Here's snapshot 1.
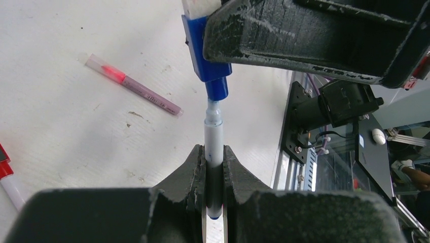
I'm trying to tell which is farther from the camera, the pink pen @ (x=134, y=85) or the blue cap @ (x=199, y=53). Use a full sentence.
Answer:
Of the pink pen @ (x=134, y=85) and the blue cap @ (x=199, y=53), the camera is farther from the pink pen.
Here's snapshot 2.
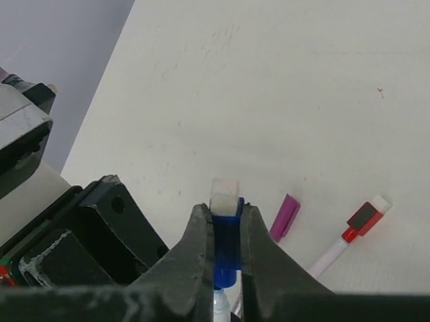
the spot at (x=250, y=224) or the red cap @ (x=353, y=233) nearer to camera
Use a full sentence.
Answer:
In the depth comparison of the spot at (x=250, y=224) and the red cap @ (x=353, y=233), the closer one is the spot at (x=250, y=224).
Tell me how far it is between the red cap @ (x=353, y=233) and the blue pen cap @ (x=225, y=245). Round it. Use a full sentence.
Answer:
The vector from the red cap @ (x=353, y=233) to the blue pen cap @ (x=225, y=245) has a length of 0.22 m.
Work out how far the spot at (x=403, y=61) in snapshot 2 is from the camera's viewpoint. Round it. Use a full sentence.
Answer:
The photo places the spot at (x=403, y=61) in snapshot 2 at a depth of 0.34 m.
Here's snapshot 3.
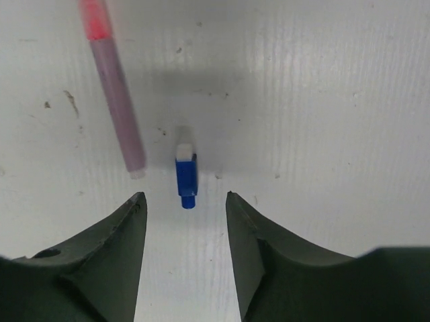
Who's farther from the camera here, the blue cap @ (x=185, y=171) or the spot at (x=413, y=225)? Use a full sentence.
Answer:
Of the blue cap @ (x=185, y=171) and the spot at (x=413, y=225), the camera is farther from the spot at (x=413, y=225).
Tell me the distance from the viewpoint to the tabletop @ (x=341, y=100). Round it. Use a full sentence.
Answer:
Looking through the camera, the tabletop @ (x=341, y=100) is about 0.17 m away.
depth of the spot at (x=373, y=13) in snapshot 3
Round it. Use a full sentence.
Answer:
Looking through the camera, the spot at (x=373, y=13) in snapshot 3 is about 0.15 m away.
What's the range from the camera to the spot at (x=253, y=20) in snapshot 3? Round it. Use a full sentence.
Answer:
Relative to the camera, the spot at (x=253, y=20) in snapshot 3 sits at a depth of 0.15 m.
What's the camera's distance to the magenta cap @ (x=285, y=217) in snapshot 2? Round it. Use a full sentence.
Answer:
Seen from the camera, the magenta cap @ (x=285, y=217) in snapshot 2 lies at a depth of 0.35 m.
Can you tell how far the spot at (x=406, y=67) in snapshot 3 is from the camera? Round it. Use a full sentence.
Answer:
The estimated depth of the spot at (x=406, y=67) in snapshot 3 from the camera is 0.16 m.
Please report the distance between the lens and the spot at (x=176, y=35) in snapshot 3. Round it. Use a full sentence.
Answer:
The distance between the lens and the spot at (x=176, y=35) in snapshot 3 is 0.15 m.
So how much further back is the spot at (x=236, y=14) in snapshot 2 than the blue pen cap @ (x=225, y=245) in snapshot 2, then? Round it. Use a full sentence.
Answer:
Compared with the blue pen cap @ (x=225, y=245) in snapshot 2, the spot at (x=236, y=14) in snapshot 2 is farther from the lens by 0.39 m.
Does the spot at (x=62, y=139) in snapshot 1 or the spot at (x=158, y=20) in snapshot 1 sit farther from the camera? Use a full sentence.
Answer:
Out of the spot at (x=62, y=139) in snapshot 1 and the spot at (x=158, y=20) in snapshot 1, the one further from the camera is the spot at (x=158, y=20) in snapshot 1.
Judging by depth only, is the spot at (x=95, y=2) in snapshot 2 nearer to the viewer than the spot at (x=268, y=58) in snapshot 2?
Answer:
no
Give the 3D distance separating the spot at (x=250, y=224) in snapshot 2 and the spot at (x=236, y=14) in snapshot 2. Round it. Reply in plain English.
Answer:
Straight-line distance, the spot at (x=250, y=224) in snapshot 2 to the spot at (x=236, y=14) in snapshot 2: 0.44 m.
